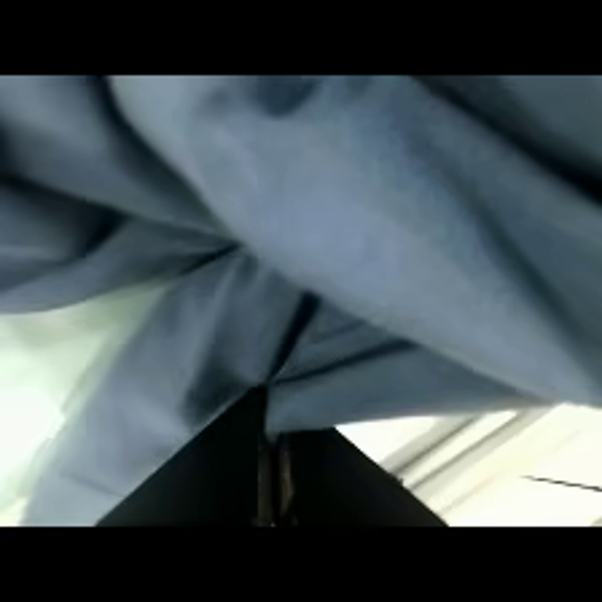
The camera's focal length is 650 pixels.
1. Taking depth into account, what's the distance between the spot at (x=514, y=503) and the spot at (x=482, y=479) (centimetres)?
That's roughly 2.8 cm.
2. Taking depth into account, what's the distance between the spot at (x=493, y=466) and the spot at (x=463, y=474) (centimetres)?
That's roughly 1.3 cm.
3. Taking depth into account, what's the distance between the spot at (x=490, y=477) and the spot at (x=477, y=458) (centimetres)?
That's roughly 1.5 cm.
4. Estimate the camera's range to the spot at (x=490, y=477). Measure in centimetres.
It's about 23.6 cm away.
